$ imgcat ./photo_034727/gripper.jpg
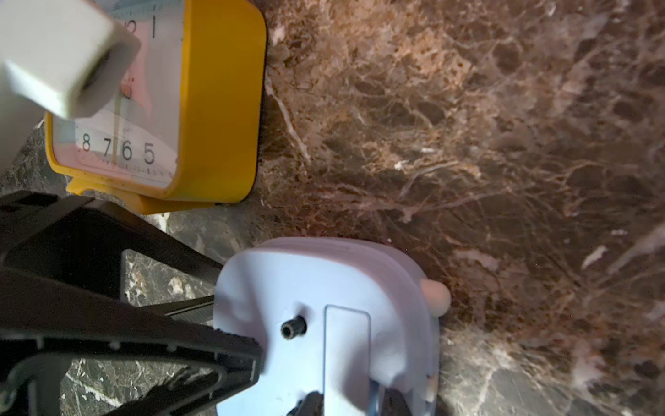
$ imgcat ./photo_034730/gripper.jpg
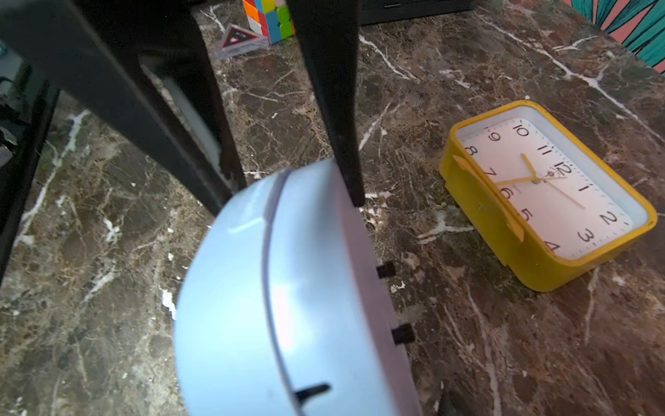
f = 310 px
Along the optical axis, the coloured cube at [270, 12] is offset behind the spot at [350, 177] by 32 centimeters.
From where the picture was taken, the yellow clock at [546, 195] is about 24 centimeters away.
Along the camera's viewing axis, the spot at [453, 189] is 27 centimeters out.
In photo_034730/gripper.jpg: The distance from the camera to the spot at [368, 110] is 36 centimeters.
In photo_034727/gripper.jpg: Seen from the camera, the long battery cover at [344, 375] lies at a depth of 10 centimeters.
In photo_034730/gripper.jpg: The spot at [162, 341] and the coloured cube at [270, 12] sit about 38 centimeters from each other.
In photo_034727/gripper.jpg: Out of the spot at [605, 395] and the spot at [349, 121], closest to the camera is the spot at [605, 395].
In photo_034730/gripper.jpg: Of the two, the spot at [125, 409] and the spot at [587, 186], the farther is the spot at [587, 186].
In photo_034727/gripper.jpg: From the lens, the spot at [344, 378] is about 10 centimeters away.
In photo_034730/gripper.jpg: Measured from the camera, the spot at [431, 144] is 32 centimeters away.
